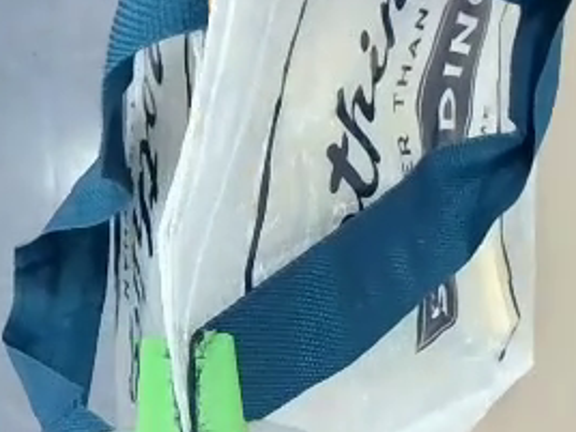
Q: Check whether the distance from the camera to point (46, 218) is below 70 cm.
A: no
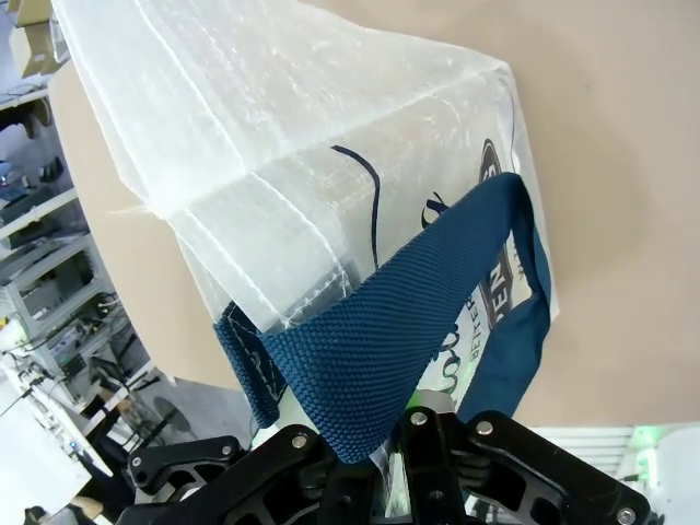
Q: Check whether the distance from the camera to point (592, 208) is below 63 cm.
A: yes
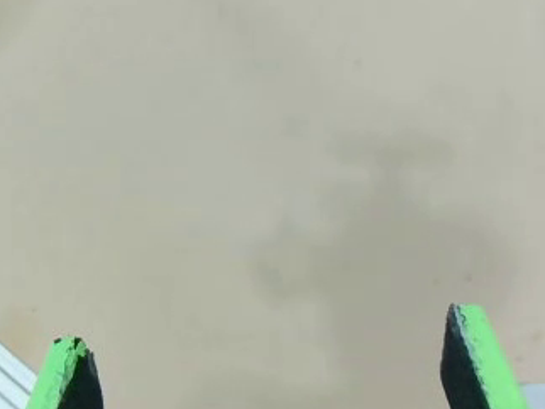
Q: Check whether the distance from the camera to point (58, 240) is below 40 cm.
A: no
